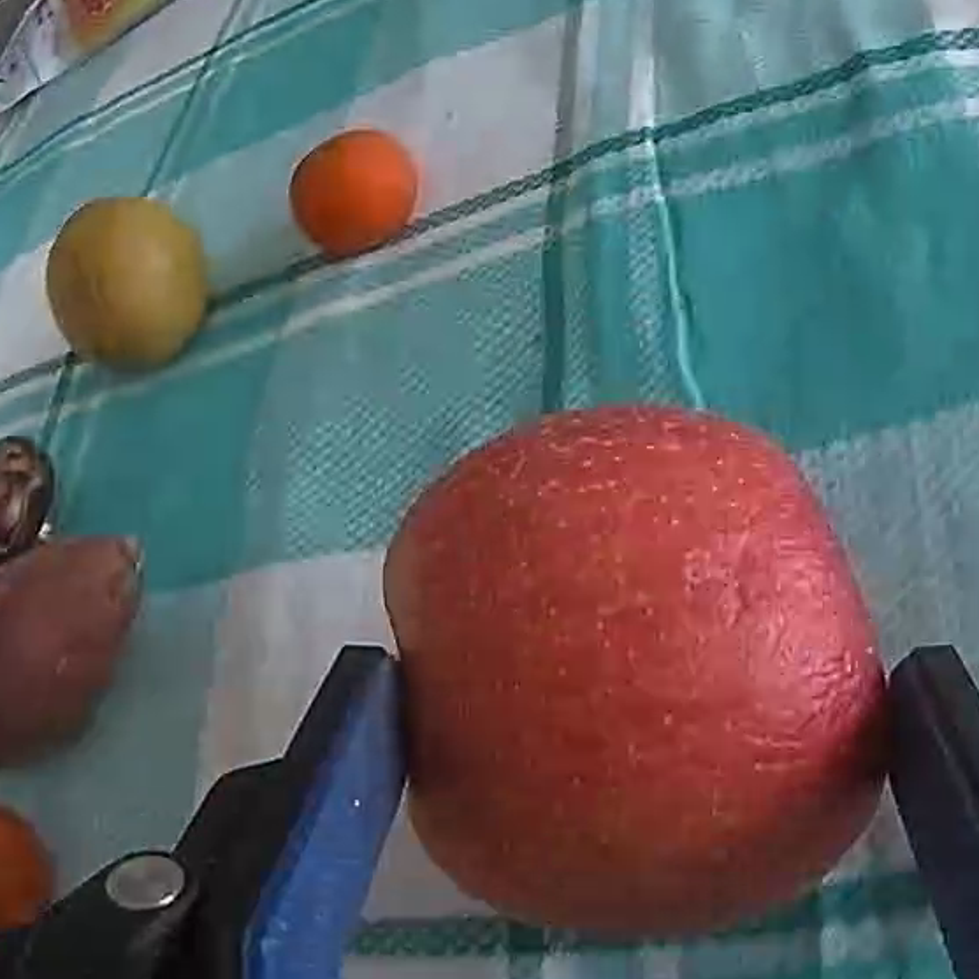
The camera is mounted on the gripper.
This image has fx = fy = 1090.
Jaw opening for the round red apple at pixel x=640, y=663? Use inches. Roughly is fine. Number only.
2
